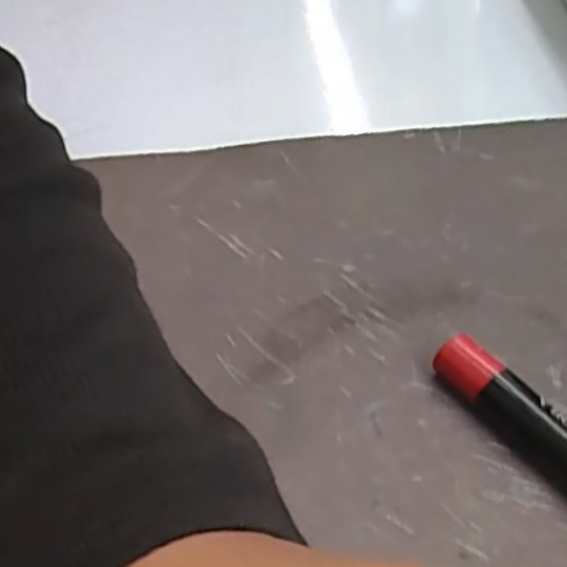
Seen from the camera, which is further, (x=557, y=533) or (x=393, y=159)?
(x=393, y=159)

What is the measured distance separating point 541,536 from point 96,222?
163mm

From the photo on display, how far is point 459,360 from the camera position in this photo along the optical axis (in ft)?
0.779

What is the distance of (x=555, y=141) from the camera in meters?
0.333

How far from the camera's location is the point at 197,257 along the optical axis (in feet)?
0.945

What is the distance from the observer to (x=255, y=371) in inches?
9.93

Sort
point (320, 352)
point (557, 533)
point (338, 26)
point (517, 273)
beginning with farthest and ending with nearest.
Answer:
point (338, 26), point (517, 273), point (320, 352), point (557, 533)

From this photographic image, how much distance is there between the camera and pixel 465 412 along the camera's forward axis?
0.786 feet

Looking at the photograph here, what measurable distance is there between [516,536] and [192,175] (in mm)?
192

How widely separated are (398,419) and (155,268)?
0.109 metres

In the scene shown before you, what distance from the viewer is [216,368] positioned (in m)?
0.253

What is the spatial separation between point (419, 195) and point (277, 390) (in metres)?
0.115

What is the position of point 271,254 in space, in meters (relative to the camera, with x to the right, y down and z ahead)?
(-0.005, -0.011, 0.288)

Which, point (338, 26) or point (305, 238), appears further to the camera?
point (338, 26)

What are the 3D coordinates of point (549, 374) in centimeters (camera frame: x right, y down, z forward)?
(9.0, 3.1, 25.2)

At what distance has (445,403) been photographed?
0.243 m

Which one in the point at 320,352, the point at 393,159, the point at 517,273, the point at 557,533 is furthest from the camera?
the point at 393,159

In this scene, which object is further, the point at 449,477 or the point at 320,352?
the point at 320,352

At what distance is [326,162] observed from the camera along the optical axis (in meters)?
0.319

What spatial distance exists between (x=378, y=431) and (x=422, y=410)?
0.017 m

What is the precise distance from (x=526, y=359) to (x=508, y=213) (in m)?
0.073

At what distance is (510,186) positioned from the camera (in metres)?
0.318

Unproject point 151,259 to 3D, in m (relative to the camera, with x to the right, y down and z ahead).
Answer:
(-0.051, -0.009, 0.285)
